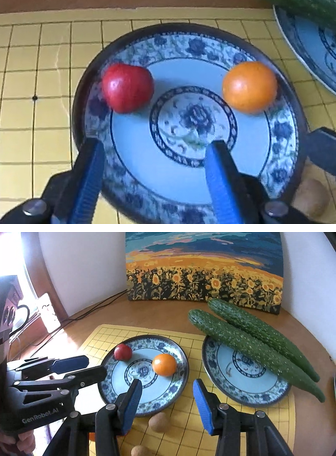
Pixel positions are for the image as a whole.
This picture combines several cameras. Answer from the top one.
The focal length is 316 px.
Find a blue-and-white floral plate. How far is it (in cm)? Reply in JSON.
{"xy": [114, 179], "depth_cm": 16.4}
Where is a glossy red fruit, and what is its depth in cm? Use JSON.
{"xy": [128, 86], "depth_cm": 17.6}
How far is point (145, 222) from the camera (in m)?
0.145
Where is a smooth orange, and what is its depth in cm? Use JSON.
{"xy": [249, 86], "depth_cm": 18.4}
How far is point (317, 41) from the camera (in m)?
0.256
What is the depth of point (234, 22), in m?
0.263
